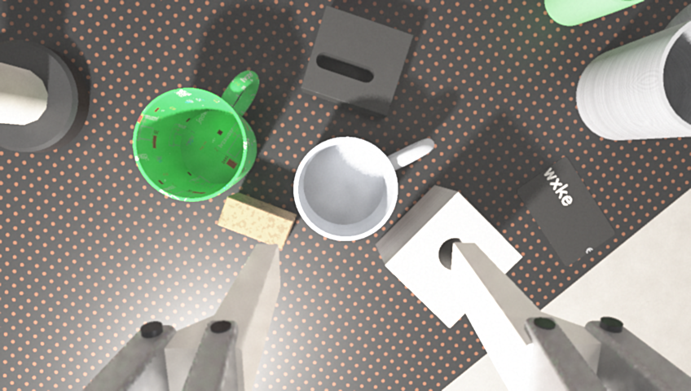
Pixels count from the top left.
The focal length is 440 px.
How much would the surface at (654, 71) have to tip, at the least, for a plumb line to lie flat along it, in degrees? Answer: 1
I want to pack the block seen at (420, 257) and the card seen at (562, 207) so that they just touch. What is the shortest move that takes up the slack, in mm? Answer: 44
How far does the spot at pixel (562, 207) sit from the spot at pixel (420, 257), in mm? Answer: 164
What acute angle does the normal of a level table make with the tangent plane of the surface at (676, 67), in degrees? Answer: 0
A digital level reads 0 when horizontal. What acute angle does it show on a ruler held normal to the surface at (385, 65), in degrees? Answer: 90
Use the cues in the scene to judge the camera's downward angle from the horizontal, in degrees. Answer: 85
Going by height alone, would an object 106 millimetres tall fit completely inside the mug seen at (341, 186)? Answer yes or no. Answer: no
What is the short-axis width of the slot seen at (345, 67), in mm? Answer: 13
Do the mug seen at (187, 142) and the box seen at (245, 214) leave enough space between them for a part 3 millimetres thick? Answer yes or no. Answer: yes
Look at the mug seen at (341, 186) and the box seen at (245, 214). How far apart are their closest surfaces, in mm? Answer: 11
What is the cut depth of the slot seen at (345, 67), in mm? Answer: 19
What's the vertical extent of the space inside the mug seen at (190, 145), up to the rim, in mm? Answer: 73
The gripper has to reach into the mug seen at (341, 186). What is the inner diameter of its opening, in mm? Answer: 72
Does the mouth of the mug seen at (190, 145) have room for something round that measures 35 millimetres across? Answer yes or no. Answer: yes
